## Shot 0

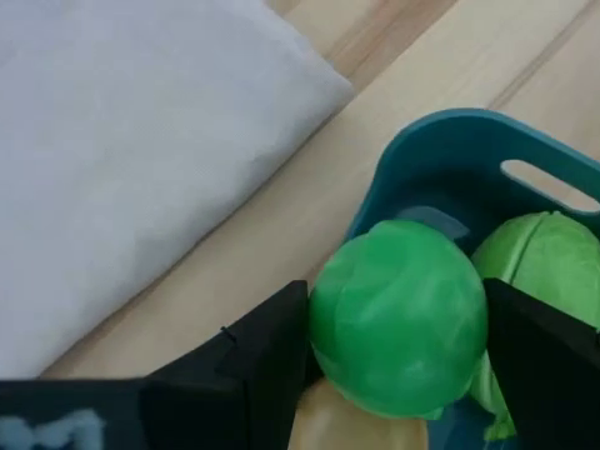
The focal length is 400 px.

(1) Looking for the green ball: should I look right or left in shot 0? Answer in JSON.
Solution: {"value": "right"}
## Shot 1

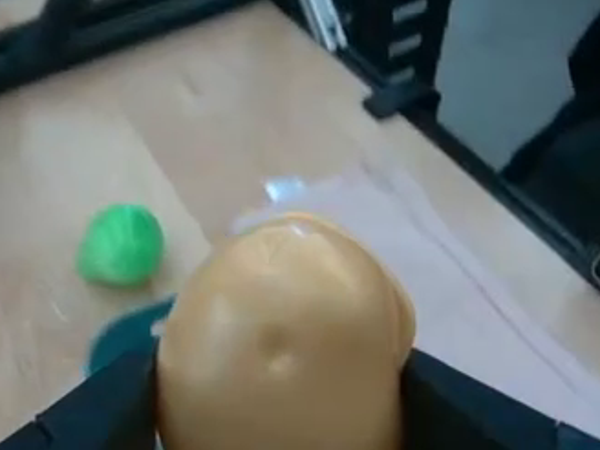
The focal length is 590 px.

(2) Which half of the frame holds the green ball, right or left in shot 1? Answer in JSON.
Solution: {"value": "left"}
